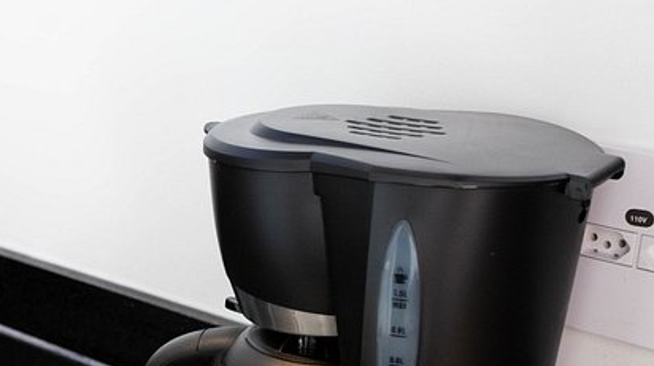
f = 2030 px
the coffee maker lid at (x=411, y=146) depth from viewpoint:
117 centimetres
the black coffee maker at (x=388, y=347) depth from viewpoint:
118 centimetres
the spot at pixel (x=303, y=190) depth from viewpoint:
117 centimetres
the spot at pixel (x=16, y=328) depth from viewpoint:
174 centimetres
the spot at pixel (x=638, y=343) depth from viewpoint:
128 centimetres
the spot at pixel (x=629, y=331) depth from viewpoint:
128 centimetres
